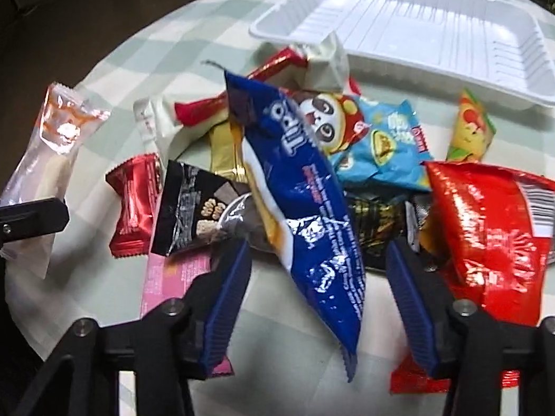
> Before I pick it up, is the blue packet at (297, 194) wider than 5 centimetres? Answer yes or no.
No
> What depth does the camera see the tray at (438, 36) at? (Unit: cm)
Approximately 31.5 centimetres
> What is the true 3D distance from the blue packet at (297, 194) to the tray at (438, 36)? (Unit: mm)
Approximately 283 millimetres
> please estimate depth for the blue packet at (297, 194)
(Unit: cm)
Approximately 11.7 centimetres
